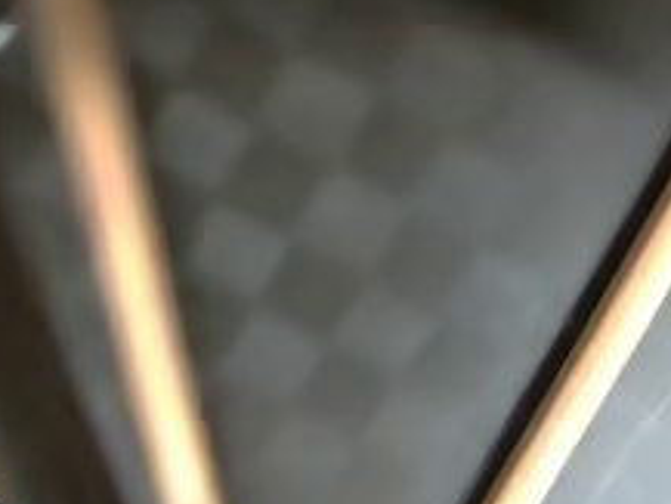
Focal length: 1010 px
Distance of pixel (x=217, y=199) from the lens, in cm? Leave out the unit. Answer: 14.8
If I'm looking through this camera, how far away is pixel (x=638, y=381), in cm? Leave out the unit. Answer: 15.3
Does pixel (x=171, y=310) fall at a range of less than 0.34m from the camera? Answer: yes
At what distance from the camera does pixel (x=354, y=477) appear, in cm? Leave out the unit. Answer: 16.3
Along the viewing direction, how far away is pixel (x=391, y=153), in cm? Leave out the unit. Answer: 14.4
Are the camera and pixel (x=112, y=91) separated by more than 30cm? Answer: no
